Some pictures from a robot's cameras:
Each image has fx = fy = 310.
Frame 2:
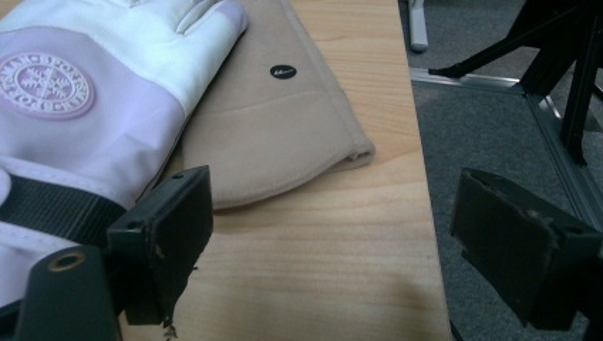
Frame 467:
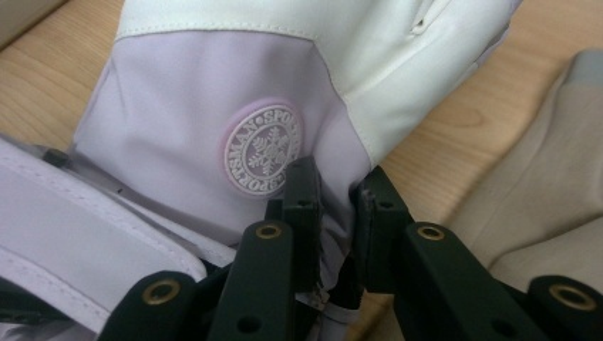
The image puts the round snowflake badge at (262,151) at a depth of 8.5 centimeters.
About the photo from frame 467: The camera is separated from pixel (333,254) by 9.0 centimeters.
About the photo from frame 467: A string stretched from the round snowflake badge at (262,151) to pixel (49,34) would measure 21.7 centimeters.
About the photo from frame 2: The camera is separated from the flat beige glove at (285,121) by 14.8 centimeters.
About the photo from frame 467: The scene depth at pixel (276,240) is 6.6 centimeters.
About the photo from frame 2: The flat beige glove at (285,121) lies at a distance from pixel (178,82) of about 5.0 centimeters.
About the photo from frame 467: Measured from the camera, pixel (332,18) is 7.7 centimeters away.
